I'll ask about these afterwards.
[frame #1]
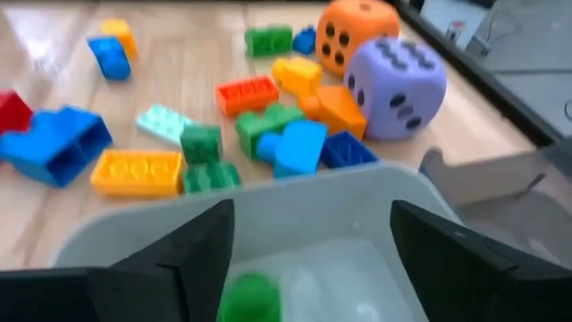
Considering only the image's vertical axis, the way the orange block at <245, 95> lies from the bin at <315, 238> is up.
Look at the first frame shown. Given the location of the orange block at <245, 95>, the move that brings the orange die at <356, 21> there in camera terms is 13 centimeters left, 9 centimeters down and 2 centimeters back.
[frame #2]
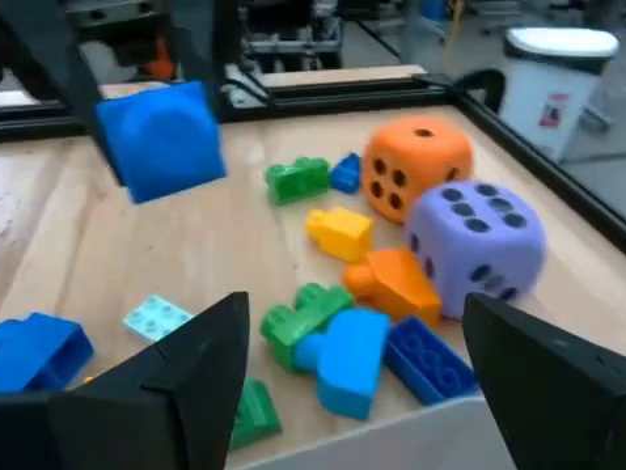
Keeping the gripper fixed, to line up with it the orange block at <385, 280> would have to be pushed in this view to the left.
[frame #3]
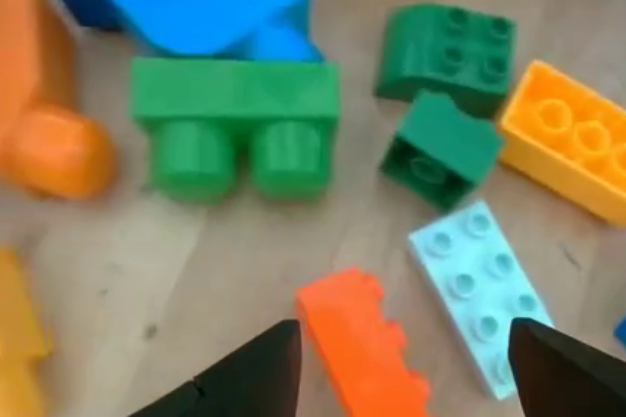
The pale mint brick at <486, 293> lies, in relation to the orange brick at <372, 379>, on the right side of it in the image.
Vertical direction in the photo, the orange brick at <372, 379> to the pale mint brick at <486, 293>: up.
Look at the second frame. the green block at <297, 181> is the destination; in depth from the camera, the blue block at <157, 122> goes farther
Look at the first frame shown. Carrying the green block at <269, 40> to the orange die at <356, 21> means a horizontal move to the right in the frame.
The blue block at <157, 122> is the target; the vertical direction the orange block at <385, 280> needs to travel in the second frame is up.
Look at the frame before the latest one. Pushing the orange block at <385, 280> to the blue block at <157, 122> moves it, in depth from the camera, closer
